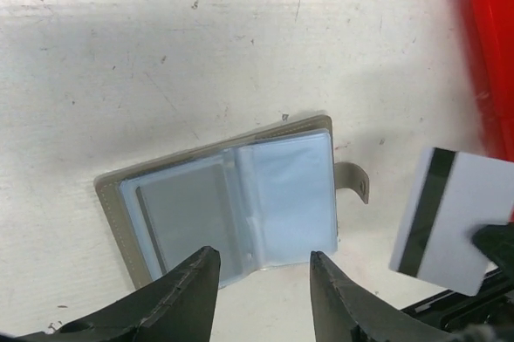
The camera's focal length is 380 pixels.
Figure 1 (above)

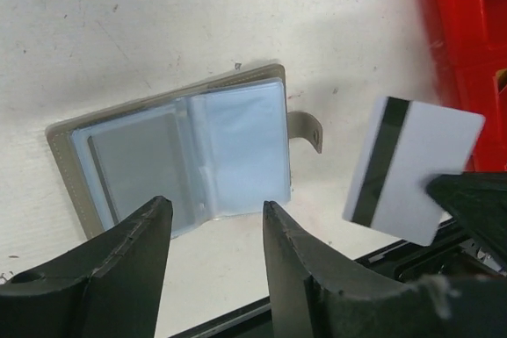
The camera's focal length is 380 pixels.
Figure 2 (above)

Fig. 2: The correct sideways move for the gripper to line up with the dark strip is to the right.
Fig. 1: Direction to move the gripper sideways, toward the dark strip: right.
